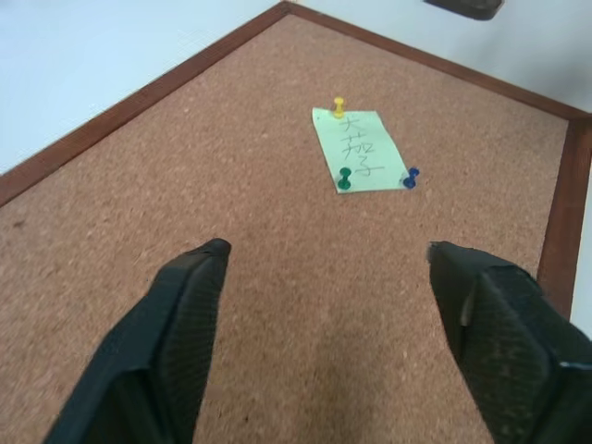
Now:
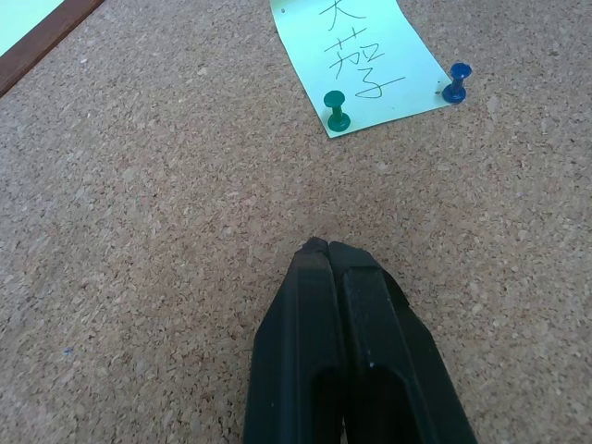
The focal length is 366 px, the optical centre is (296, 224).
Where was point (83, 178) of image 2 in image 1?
[186, 184]
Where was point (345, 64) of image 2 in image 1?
[351, 151]
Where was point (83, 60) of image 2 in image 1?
[186, 110]
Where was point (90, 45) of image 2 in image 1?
[190, 101]
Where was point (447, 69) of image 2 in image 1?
[407, 169]
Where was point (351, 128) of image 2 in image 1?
[350, 189]
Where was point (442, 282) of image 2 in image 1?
[387, 277]
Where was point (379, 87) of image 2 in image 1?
[369, 169]
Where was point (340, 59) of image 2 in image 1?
[349, 148]
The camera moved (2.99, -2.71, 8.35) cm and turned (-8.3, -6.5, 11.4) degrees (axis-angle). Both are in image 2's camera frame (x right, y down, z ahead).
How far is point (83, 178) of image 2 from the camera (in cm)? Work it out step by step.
Same point in image 1: (186, 184)
Lens distortion: small
With the camera's turn undone = (186, 184) rotated by (8.3, 6.5, -11.4) degrees = (217, 150)
Disparity in x = 217 - 83 = 134 px
Pixels from centre = 217 - 296 = -79 px
Depth = (focal length × move right - pixels from centre × move ahead) / disparity = (366 × 2.99 - (-79) × 8.35) / 134 = (1094.34 - (-659.65)) / 134 = 1753.99 / 134 = 13.1 cm
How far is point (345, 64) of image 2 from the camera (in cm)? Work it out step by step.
Same point in image 1: (351, 151)
Lens distortion: small
With the camera's turn undone = (351, 151) rotated by (8.3, 6.5, -11.4) degrees = (375, 77)
Disparity in x = 375 - 345 = 30 px
Pixels from centre = 375 - 296 = 79 px
Depth = (focal length × move right - pixels from centre × move ahead) / disparity = (366 × 2.99 - 79 × 8.35) / 30 = (1094.34 - 659.65) / 30 = 434.69 / 30 = 14.5 cm
